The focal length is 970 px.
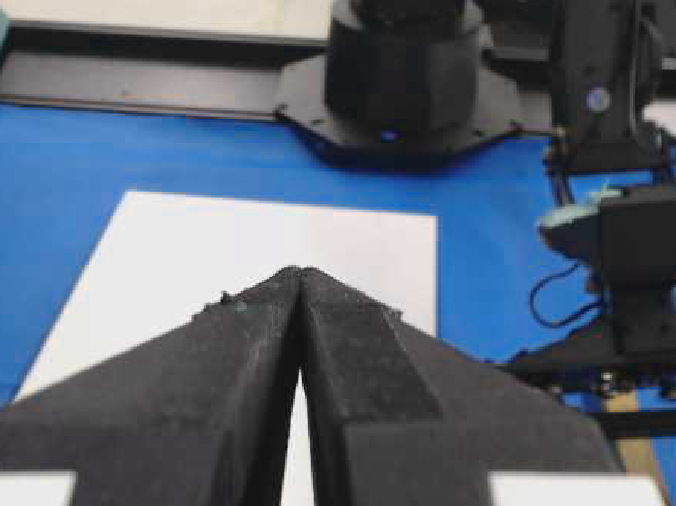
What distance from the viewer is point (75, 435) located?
6.4 cm

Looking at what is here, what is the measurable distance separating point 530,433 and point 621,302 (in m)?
0.36

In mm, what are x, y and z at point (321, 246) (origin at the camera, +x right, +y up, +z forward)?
(-11, 5, 651)

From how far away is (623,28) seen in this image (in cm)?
50.2

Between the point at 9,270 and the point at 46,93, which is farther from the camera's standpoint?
the point at 46,93

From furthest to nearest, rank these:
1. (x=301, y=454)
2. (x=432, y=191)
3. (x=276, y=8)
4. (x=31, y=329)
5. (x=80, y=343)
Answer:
(x=276, y=8), (x=432, y=191), (x=301, y=454), (x=80, y=343), (x=31, y=329)

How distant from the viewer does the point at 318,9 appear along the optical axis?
2.77 m

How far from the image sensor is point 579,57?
50.7cm

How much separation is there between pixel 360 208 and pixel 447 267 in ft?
0.29

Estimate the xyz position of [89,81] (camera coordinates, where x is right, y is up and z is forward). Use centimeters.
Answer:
(-22.1, 15.3, 85.6)

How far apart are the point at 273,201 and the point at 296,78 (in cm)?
18.4

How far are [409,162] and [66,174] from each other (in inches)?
10.19

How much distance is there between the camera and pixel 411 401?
2.89 inches

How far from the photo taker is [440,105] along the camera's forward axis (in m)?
0.76

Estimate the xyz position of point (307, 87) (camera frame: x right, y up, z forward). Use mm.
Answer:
(-26, 140, 826)

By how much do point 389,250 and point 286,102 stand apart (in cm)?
21.0

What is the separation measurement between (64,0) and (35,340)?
2803mm

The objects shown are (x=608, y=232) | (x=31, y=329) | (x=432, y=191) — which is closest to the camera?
(x=31, y=329)

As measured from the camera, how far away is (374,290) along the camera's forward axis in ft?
2.01

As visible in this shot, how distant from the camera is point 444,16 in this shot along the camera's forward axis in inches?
28.56

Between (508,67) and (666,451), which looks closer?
(666,451)

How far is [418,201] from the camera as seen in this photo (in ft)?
2.32
